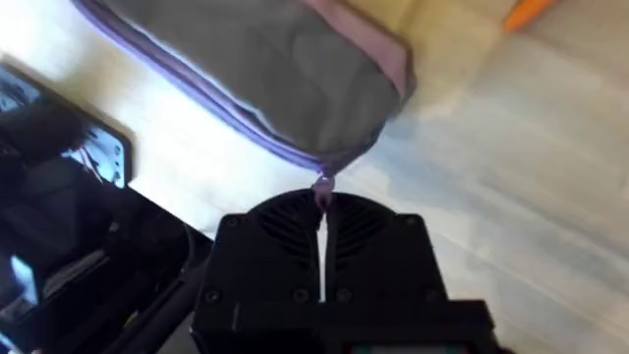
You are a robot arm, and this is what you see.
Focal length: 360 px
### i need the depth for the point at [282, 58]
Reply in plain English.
Its depth is about 19.4 cm.

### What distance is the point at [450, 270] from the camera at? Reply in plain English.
It's about 30.5 cm away.

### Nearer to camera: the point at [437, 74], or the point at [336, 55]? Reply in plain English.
It looks like the point at [336, 55] is nearer.

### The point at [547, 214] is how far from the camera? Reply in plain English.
Close to 25.0 cm.

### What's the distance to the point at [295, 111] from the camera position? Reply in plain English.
It's about 18.6 cm away.

